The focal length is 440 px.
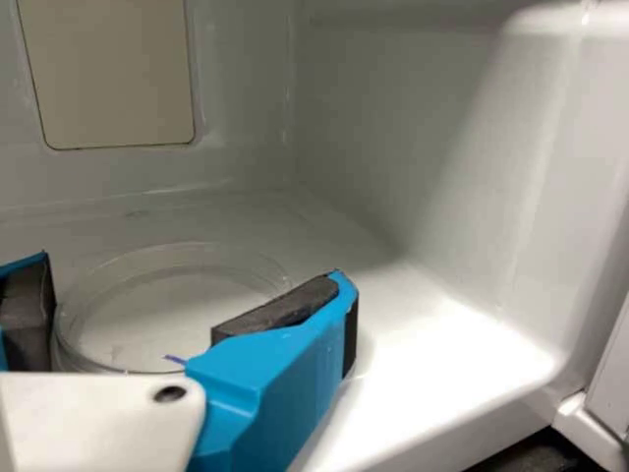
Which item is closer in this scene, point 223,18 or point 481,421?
point 481,421

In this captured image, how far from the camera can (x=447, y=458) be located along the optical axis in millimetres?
173

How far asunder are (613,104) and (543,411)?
0.131 metres

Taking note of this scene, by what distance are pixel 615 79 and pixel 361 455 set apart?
0.161m

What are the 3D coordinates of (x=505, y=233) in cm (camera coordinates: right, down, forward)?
(9.2, 0.0, 20.9)

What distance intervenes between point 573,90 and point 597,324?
97 millimetres

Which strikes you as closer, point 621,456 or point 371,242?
point 621,456

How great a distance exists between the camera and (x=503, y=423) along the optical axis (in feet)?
0.606

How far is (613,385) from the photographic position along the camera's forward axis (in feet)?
0.603

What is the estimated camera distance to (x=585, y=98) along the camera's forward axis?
0.169m

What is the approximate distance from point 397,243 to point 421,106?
0.083 meters

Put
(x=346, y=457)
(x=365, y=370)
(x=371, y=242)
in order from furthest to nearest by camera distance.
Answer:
(x=371, y=242) → (x=365, y=370) → (x=346, y=457)

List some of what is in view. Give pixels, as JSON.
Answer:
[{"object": "petri dish", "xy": [167, 315]}]

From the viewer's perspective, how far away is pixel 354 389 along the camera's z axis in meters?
0.178

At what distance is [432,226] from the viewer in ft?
0.815

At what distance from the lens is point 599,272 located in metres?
0.177

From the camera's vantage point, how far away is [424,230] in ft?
0.838

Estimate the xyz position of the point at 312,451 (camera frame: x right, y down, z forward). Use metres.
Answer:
(0.001, 0.074, 0.151)
